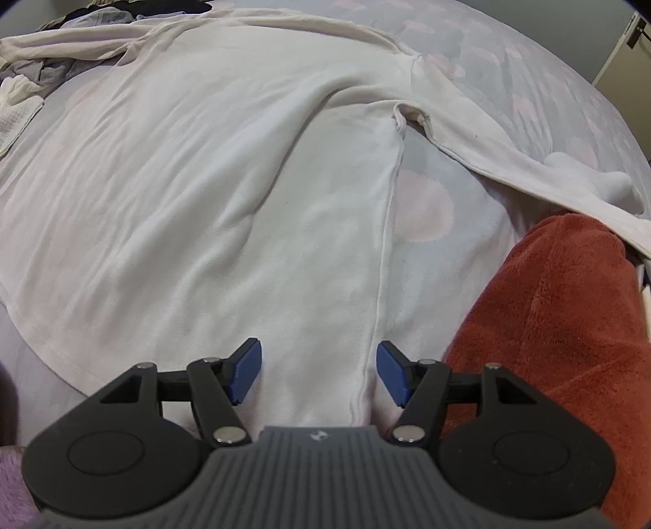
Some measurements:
closer one (the point at 125,116, the point at 184,410):
point at 184,410
the point at 418,99 depth estimate (centimeters):
29.0
distance from camera to the point at 438,265 (centimeters):
21.1
proximity winner the point at 267,420 vs the point at 225,147:
point at 267,420
